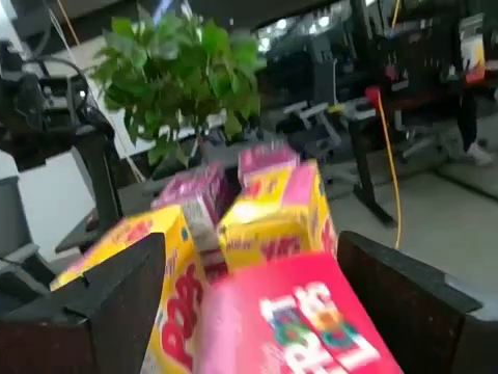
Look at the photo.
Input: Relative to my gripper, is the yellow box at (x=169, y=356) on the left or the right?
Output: I'm going with left.
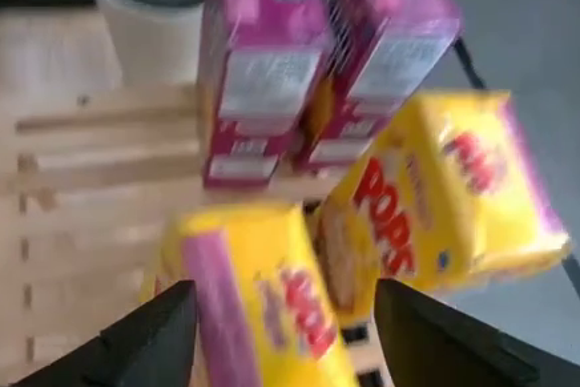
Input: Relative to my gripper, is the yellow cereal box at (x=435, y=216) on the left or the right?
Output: I'm going with right.
